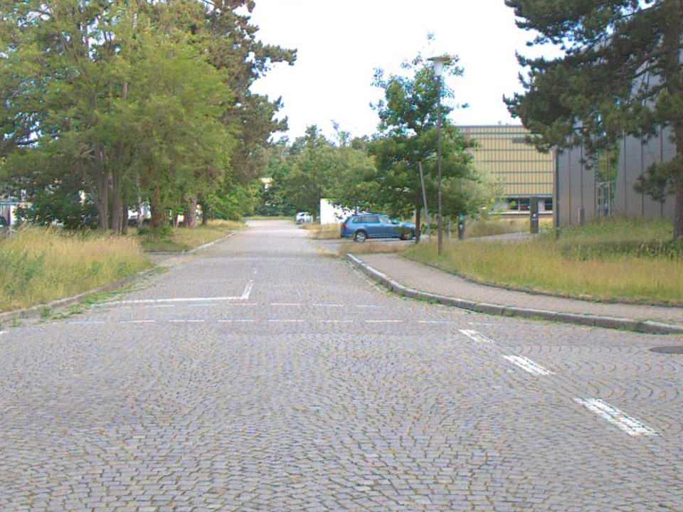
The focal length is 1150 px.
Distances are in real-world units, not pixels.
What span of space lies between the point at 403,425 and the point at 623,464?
5.44ft

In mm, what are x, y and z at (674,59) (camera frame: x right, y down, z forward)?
(10211, -5765, 35733)

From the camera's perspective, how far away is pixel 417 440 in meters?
7.55

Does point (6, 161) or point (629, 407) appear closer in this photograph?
point (629, 407)

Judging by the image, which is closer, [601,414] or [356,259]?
[601,414]

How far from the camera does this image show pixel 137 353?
40.2ft

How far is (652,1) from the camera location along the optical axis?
35266mm

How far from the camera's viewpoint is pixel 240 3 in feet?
190

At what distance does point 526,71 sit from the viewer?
3544 cm

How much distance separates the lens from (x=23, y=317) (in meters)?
16.8

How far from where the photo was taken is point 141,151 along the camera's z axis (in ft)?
157

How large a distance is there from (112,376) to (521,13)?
26724mm

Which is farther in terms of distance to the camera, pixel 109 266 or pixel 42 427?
pixel 109 266

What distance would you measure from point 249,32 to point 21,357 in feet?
161

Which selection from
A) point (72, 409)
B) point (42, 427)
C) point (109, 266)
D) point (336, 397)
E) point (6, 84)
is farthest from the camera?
point (6, 84)

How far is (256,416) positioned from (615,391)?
120 inches

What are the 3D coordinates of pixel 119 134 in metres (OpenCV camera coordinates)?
(-8.75, -4.54, 44.78)

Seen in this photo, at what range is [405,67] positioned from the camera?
44379 mm

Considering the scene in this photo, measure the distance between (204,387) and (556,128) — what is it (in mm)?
22811

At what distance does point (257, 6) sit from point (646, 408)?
169 feet

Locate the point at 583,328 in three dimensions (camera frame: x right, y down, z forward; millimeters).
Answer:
(3275, 932, 15895)

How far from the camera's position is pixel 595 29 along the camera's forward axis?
3086 centimetres

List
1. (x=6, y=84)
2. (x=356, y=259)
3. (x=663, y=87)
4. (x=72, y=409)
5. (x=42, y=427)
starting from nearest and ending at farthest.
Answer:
(x=42, y=427)
(x=72, y=409)
(x=663, y=87)
(x=356, y=259)
(x=6, y=84)
